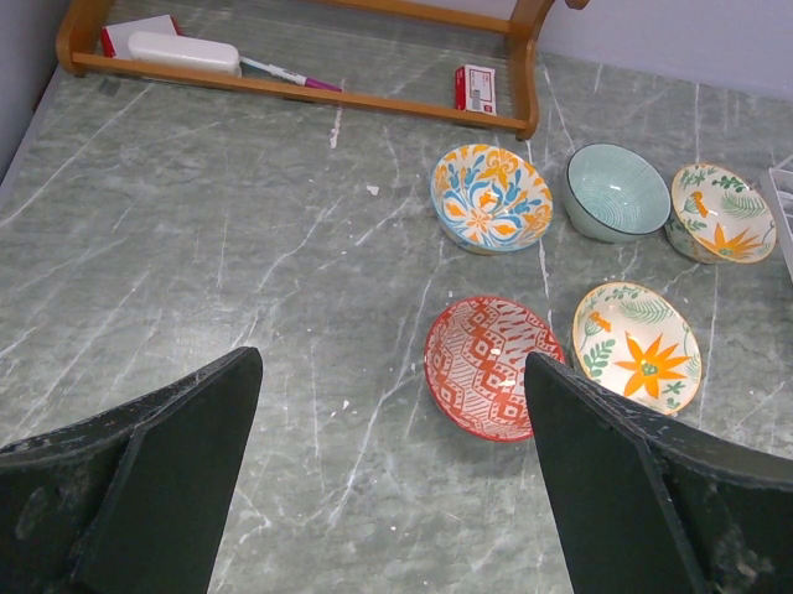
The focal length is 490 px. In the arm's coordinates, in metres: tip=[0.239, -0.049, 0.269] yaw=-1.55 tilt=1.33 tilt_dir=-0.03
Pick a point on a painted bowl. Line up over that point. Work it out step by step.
Painted bowl: pixel (480, 340)
Going straight down, the gripper lands at: (333, 468)
Offset right in the picture ~ 0.120 m
Offset up in the picture ~ 0.111 m
Picture right, in the arm's axes = (cos(yaw), sin(yaw)) = (cos(-1.55), sin(-1.55)) = (0.021, -1.000)
Picture up, in the arm's axes = (-sin(yaw), cos(yaw)) = (1.000, 0.021)
Move = offset right * picture right + offset up * picture up = 0.120 * (0.021, -1.000) + 0.111 * (1.000, 0.021) = (0.114, -0.118) m
New position = tip + move = (0.239, -0.049) + (0.114, -0.118) = (0.353, -0.167) m
Length of the move = sqrt(0.114**2 + (-0.118)**2) = 0.164 m
Already lined up (within 0.02 m)? 0.164 >= 0.02, so no
